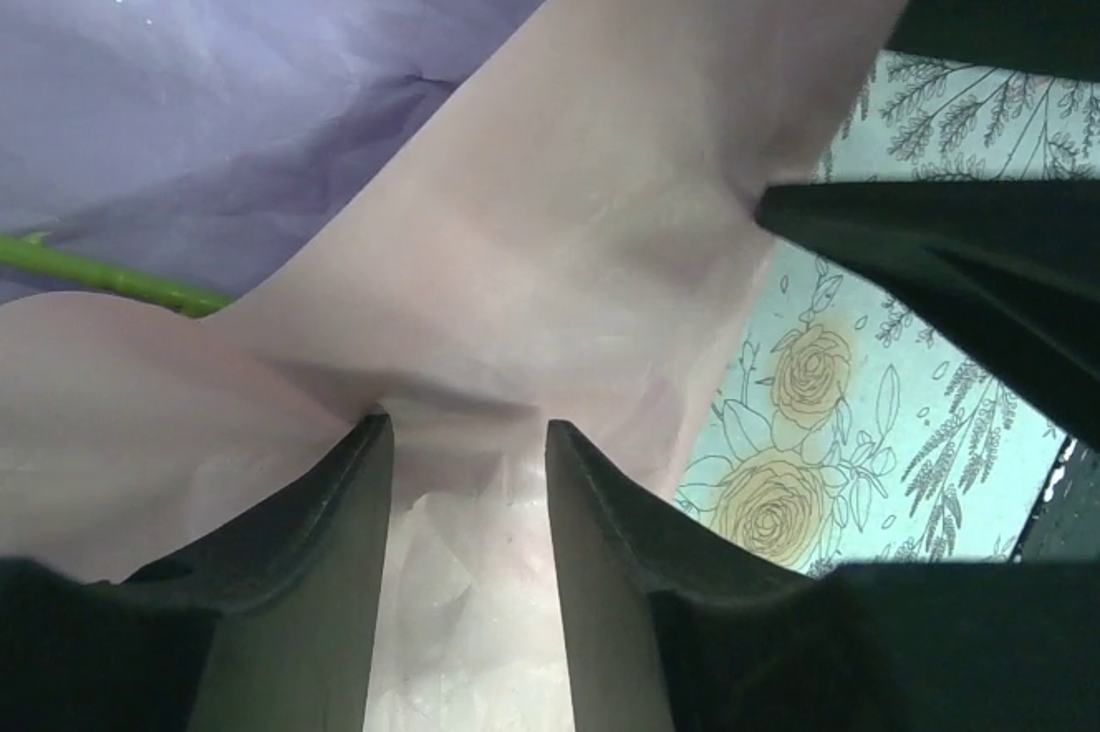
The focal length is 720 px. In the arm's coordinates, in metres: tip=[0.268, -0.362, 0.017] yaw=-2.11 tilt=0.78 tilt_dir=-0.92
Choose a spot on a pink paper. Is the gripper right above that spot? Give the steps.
Pink paper: pixel (521, 292)
Going straight down, the gripper lands at: (460, 421)
Offset right in the image ~ 0.012 m
Offset up in the image ~ 0.028 m
Image right, in the arm's axes = (cos(yaw), sin(yaw)) = (cos(-2.11), sin(-2.11)) = (-0.513, -0.858)
Image up, in the arm's axes = (-sin(yaw), cos(yaw)) = (0.858, -0.513)
Move = offset right * image right + offset up * image up = 0.012 * (-0.513, -0.858) + 0.028 * (0.858, -0.513) = (0.018, -0.025) m
New position = tip + move = (0.268, -0.362) + (0.018, -0.025) = (0.286, -0.387) m
Distance to move = sqrt(0.018**2 + (-0.025)**2) = 0.031 m
Lined up (within 0.02 m)? 0.031 >= 0.02, so no
